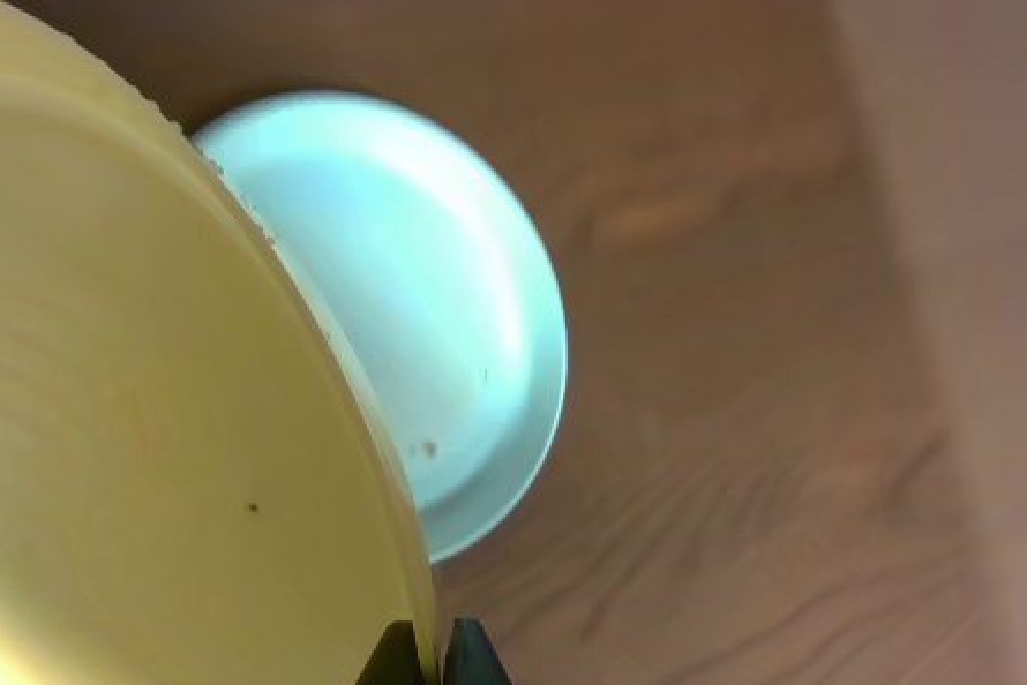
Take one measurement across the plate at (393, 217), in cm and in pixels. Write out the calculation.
True span: about 18.1 cm
Opposite edges: (313, 92), (532, 477)
Span in pixels = sqrt((532 - 313)^2 + (477 - 92)^2) = 443 px
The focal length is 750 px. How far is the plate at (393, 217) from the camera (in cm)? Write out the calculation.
Depth = focal length * true span / span in pixels = 750 * 18.1 / 443 = 30.6 cm
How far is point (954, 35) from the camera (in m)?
0.456
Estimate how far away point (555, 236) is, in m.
0.366
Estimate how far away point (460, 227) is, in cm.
33.3
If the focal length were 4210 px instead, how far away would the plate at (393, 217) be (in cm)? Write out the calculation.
Depth = focal length * true span / span in pixels = 4210 * 18.1 / 443 = 172.0 cm
